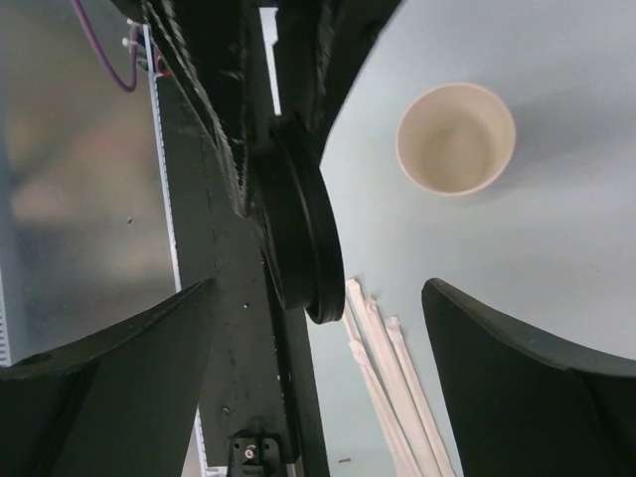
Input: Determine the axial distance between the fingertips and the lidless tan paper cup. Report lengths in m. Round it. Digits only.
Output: 0.24
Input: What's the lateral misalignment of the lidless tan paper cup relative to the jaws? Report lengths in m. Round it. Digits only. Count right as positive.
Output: 0.13
